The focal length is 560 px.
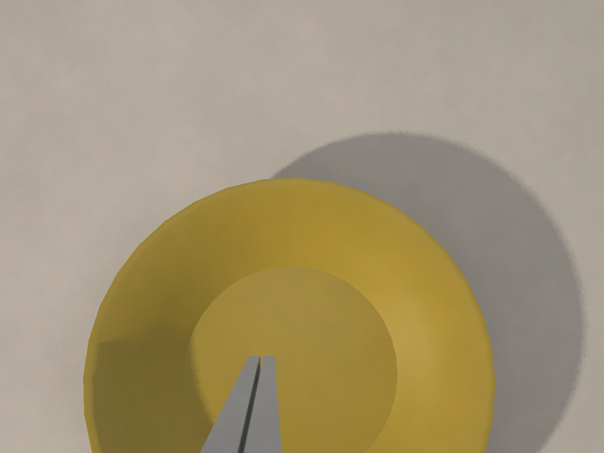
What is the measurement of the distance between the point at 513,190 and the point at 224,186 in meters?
0.123

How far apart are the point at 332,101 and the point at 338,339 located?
0.100 meters

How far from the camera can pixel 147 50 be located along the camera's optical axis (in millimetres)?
239

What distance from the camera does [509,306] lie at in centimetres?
23.2

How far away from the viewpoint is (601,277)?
0.234m

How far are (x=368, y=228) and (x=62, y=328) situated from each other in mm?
130

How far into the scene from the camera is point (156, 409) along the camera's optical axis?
0.708 feet

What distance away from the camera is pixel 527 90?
0.790 ft

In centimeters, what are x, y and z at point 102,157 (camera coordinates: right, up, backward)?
(-8.4, 2.9, -23.4)

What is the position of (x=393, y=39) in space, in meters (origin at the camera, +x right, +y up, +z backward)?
(0.040, 0.081, -0.242)

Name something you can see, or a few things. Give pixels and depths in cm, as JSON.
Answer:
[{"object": "plate", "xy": [300, 300], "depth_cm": 22.6}]

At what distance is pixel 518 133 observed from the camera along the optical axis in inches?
9.41

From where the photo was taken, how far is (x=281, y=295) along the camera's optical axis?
0.226m

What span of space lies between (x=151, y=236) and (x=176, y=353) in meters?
0.048

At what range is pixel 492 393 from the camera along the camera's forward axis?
20.8cm
